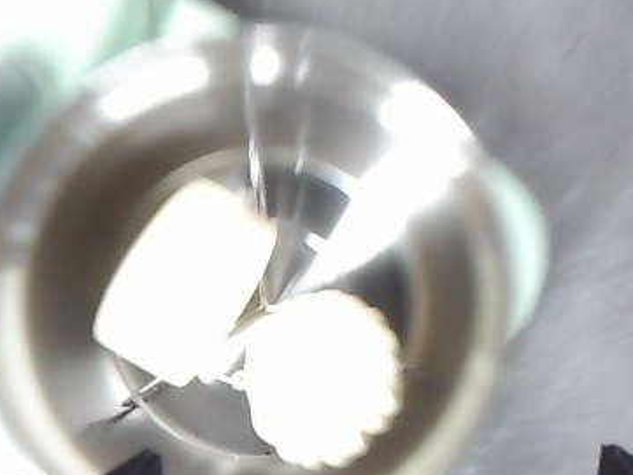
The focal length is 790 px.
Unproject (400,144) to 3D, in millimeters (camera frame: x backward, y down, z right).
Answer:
(-233, -27, 25)

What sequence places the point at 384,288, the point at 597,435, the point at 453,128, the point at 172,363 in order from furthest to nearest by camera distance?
the point at 597,435
the point at 384,288
the point at 172,363
the point at 453,128

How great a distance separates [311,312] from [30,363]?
8.4 cm

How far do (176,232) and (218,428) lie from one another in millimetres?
72

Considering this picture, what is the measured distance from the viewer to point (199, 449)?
10.38 inches

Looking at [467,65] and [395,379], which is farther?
[467,65]

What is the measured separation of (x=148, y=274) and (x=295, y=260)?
0.057 metres

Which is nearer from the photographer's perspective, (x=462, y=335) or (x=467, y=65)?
(x=462, y=335)

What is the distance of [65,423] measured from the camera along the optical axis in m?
0.238

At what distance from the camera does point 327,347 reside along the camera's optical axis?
252 mm

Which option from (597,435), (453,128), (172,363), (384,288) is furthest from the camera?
(597,435)

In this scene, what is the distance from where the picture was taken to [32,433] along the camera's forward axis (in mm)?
227

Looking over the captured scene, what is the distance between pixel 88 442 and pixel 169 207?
0.074 metres

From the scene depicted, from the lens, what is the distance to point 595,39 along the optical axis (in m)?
0.382

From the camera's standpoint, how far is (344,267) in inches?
11.04

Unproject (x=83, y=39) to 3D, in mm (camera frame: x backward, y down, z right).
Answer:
(-290, -69, -81)

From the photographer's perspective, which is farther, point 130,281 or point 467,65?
point 467,65

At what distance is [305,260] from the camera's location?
0.280 meters

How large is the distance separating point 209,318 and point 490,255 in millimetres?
88

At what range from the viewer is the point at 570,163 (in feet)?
1.232

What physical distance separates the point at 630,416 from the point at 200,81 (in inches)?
9.98

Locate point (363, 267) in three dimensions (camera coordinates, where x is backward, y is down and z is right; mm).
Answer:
(-280, 11, 17)

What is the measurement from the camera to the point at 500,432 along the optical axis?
359 millimetres
